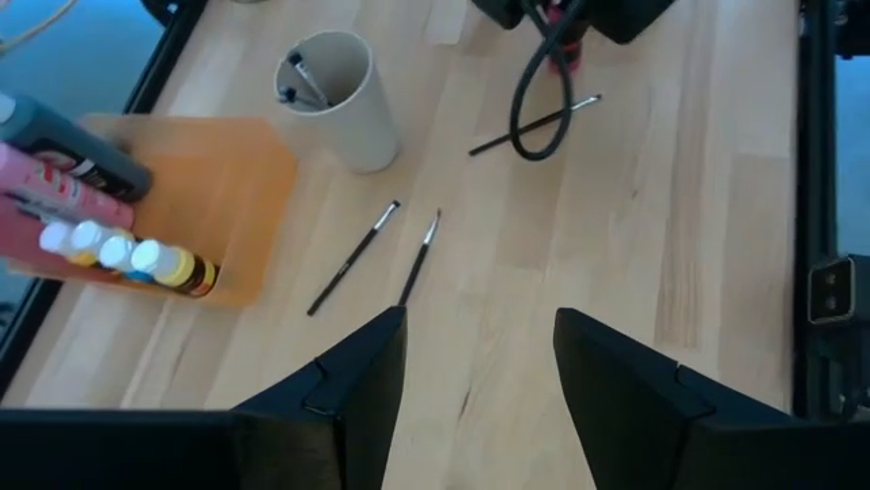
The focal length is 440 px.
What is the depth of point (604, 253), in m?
0.38
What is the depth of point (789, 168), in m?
0.38
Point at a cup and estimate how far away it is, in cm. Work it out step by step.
Position in the image: (355, 123)
Edge pixels: (295, 45), (398, 144)
Apparent size = √((398 - 295)² + (144 - 45)²) = 143 px
Actual size ≈ 12.6 cm
Depth = focal length · actual size / apparent size = 440 · 12.6 / 143 = 38.8 cm
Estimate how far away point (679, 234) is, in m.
0.38
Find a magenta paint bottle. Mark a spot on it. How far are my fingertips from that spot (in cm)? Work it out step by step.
Where the fingertips would meet: pixel (479, 326), depth ≈ 11.0 cm
Magenta paint bottle: pixel (68, 202), depth ≈ 43.3 cm
Forward = object depth - fingertip depth = 43.3 - 11.0 = 32.3 cm
Right of the fingertips ≈ -37.9 cm
Down from the fingertips ≈ -6.6 cm
Distance = √(forward² + right² + down²) = √(32.3² + (-37.9)² + (-6.6)²) = 50.2 cm
